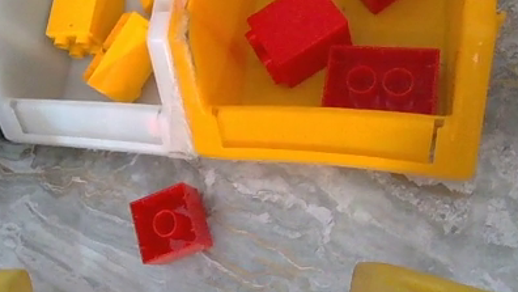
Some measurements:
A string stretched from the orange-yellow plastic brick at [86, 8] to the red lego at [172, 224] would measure five inches.
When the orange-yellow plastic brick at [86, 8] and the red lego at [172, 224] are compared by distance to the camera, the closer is the red lego.
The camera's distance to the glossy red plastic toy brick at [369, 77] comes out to nine inches.
